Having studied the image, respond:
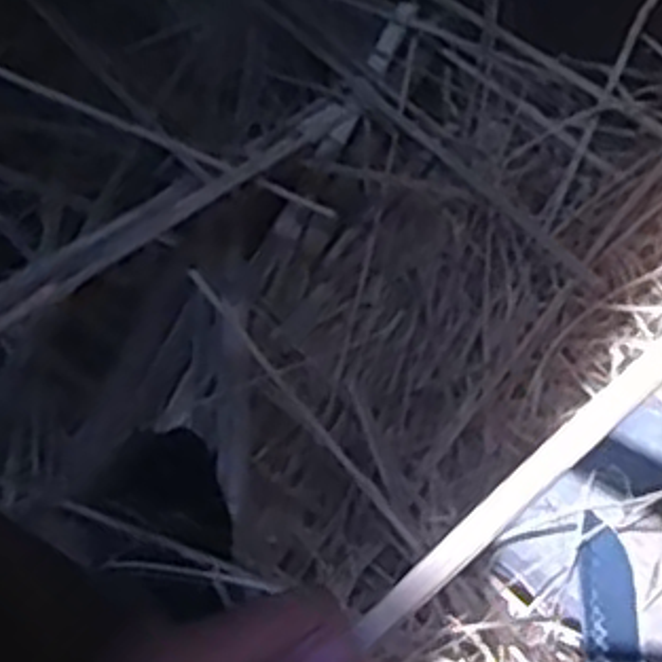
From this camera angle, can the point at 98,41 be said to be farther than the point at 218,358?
Yes

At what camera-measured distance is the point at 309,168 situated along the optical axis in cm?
107.2

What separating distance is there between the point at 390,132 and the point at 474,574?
460 millimetres

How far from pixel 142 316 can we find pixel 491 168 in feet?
1.085

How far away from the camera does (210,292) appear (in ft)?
3.281

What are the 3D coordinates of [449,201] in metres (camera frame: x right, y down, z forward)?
(0.105, -0.112, 1.054)

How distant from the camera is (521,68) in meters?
1.108

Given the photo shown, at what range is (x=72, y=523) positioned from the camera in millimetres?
870

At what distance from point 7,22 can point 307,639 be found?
1033mm

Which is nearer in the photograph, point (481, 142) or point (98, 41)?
point (481, 142)

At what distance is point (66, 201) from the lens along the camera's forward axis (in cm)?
103.7

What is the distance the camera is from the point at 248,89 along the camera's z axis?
1.183 metres

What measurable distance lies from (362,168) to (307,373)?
21.9 centimetres

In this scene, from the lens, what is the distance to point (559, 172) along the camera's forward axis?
1.027 metres

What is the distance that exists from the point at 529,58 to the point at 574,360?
32.6 centimetres

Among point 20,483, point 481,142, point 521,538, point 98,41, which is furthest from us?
point 98,41

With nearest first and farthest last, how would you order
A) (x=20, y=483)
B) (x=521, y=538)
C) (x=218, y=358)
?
1. (x=521, y=538)
2. (x=20, y=483)
3. (x=218, y=358)

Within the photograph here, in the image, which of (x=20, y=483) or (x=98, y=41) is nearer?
(x=20, y=483)

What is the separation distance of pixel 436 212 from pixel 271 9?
288 millimetres

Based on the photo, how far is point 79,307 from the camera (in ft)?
3.218

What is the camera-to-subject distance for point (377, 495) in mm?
886

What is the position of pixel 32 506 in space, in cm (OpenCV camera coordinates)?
(-21.8, 13.0, 87.1)

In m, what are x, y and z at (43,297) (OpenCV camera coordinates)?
(-0.200, -0.022, 0.848)
